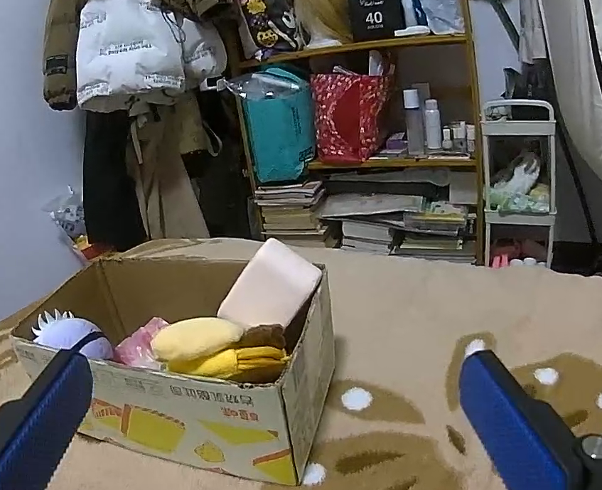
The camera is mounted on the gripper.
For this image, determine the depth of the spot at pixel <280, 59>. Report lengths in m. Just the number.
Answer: 1.162
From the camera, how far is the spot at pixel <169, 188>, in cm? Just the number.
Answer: 132.0
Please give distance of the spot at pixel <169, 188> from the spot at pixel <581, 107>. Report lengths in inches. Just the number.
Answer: 45.0
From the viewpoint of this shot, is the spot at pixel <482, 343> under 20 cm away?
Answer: nope
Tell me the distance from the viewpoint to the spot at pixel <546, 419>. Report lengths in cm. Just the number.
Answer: 7.6
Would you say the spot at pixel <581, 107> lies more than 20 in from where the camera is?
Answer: yep
